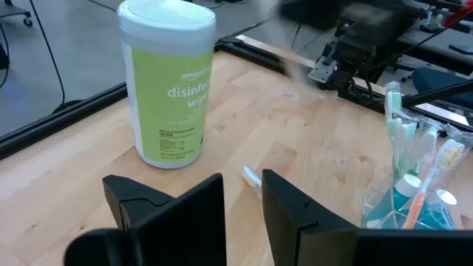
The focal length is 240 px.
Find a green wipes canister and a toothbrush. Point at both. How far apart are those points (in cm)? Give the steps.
Green wipes canister: pixel (166, 26), depth ≈ 23.0 cm
Toothbrush: pixel (448, 152), depth ≈ 24.9 cm
Offset across the image ≈ 31.6 cm
Depth offset = 24.9 − 23.0 = 1.9 cm
Distance = √(offset across the image² + depth offset²) = √(31.6² + 1.9²) = 31.7 cm
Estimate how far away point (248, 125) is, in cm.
49.2
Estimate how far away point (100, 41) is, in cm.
268.3
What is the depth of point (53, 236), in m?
0.273
